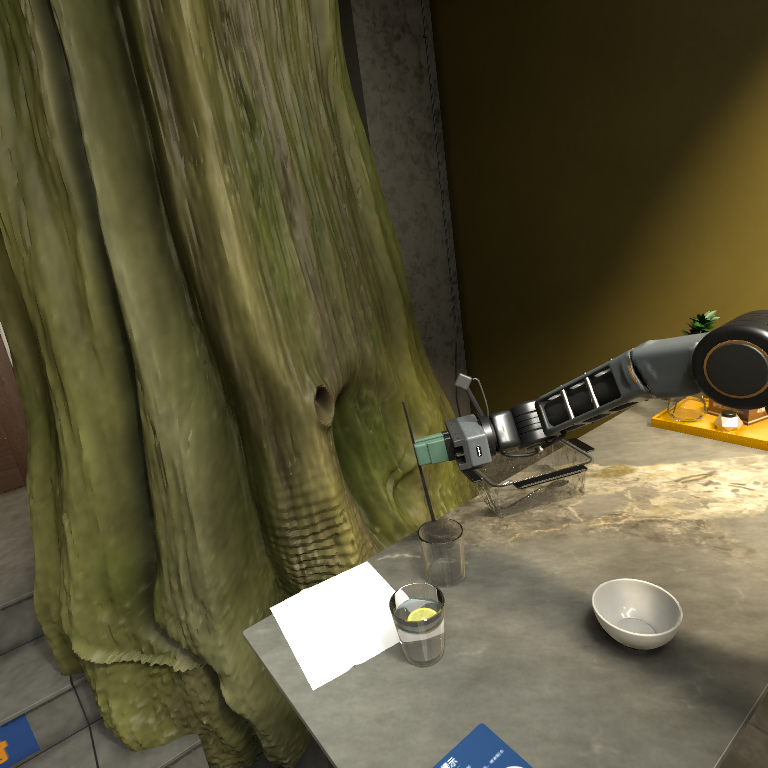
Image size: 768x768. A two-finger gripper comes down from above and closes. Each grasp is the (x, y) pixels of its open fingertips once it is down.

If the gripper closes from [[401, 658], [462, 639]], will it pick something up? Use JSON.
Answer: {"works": false, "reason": "misses"}

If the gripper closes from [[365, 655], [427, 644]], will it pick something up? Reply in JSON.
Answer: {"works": false, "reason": "finger_hits_object"}

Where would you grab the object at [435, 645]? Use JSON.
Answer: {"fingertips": [[391, 637], [452, 626]]}

